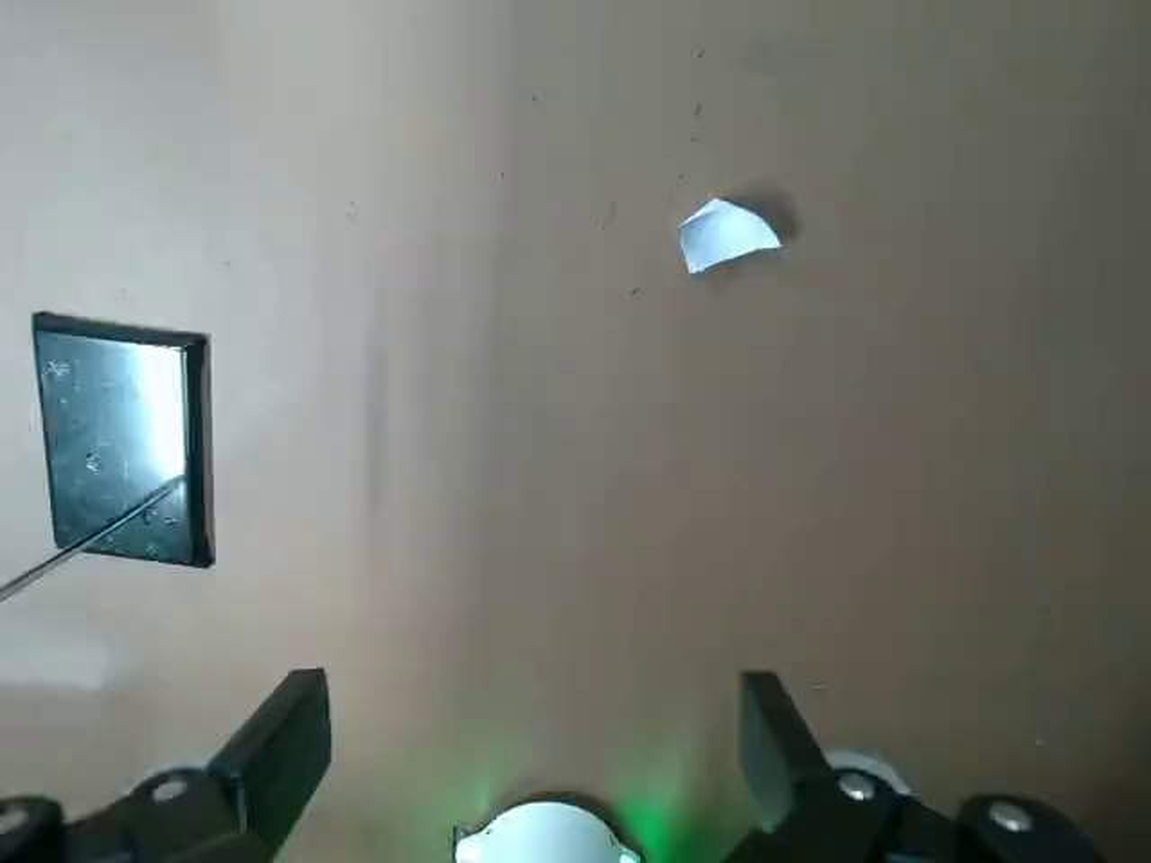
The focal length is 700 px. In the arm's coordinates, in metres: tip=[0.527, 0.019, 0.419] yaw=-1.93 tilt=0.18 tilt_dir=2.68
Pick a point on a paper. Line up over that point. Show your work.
Paper: at (725, 232)
Where the gripper would land: (578, 352)
Offset right in the picture ≈ 0.110 m
Offset up in the picture ≈ 0.091 m
Picture right, in the arm's axes = (cos(yaw), sin(yaw)) = (cos(-1.93), sin(-1.93)) = (-0.352, -0.936)
Picture up, in the arm's axes = (-sin(yaw), cos(yaw)) = (0.936, -0.352)
Move = offset right × picture right + offset up × picture up = 0.110 × (-0.352, -0.936) + 0.091 × (0.936, -0.352) = (0.046, -0.135) m
Target = tip + move = (0.527, 0.019) + (0.046, -0.135) = (0.573, -0.116) m
Distance to move = √(0.046² + (-0.135)²) = 0.143 m
Lined up before moving (within 0.02 m)? 0.143 ≥ 0.02, so no
